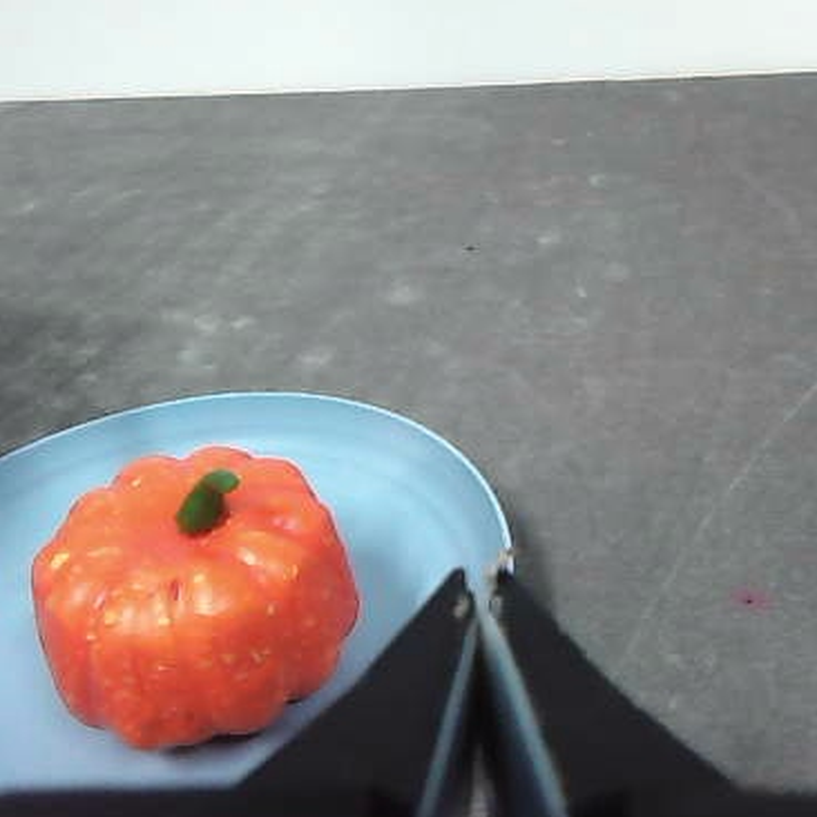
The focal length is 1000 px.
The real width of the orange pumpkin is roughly 7.5 centimeters.
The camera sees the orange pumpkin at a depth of 23.3 centimeters.
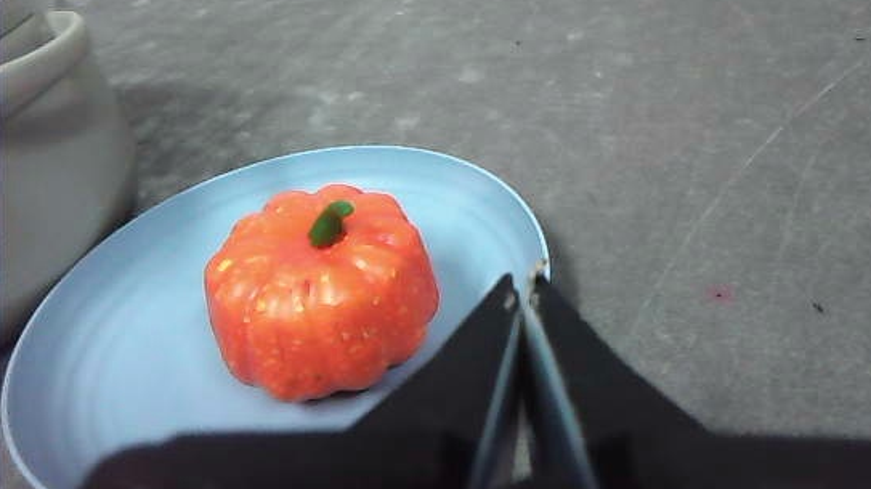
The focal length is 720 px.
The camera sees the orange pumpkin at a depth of 23.5 centimeters.
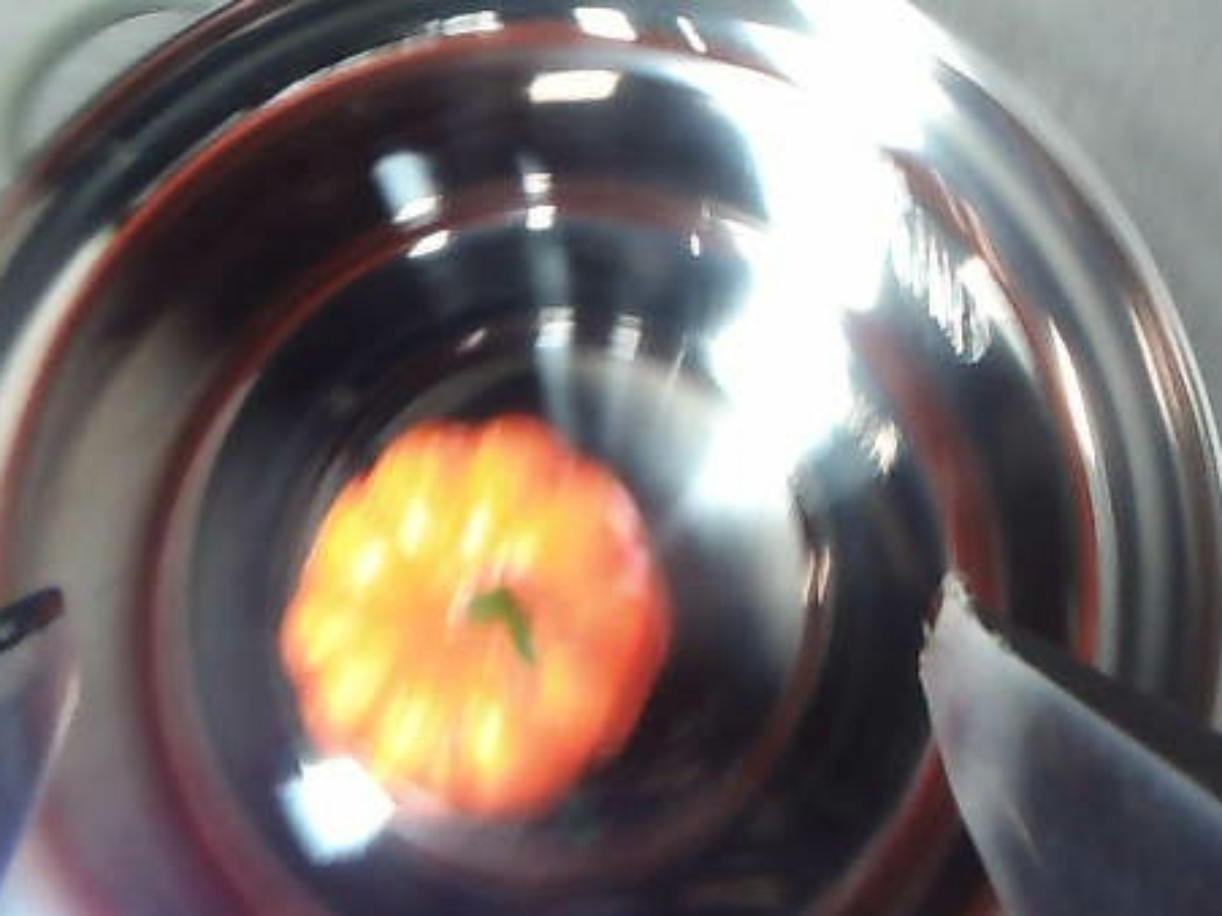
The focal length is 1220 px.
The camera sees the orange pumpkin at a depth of 23.3 centimeters.
